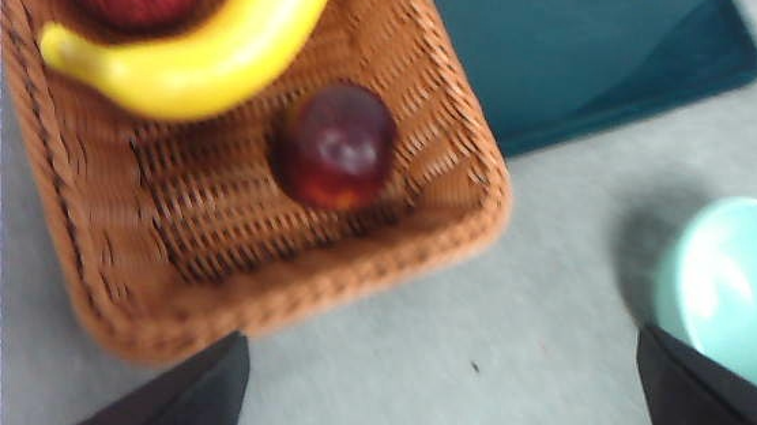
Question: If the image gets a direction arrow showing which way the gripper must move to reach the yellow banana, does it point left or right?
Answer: left

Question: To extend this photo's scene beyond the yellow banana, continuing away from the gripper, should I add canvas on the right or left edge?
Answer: left

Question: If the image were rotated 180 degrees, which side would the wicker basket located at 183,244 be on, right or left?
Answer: right

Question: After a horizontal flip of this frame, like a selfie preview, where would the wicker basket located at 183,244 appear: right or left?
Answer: right

